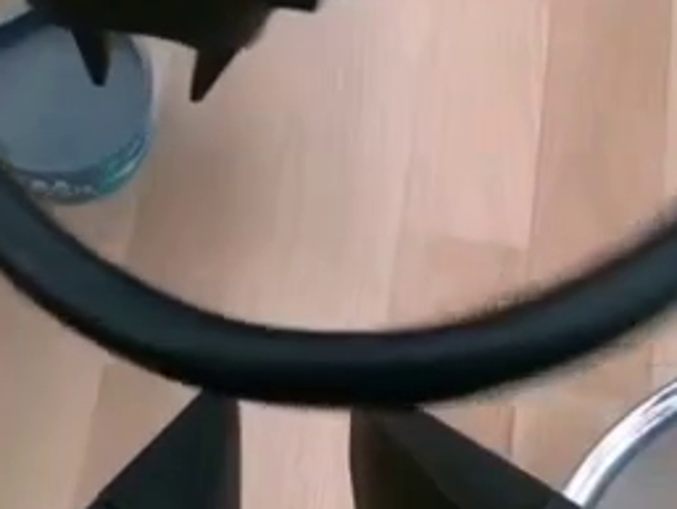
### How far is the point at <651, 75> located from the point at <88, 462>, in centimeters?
approximately 25.3cm

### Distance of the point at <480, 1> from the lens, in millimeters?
approximately 343mm

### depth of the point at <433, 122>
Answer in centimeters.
approximately 32.4cm

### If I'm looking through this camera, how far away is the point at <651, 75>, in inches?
approximately 13.6in

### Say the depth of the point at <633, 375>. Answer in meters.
approximately 0.308m

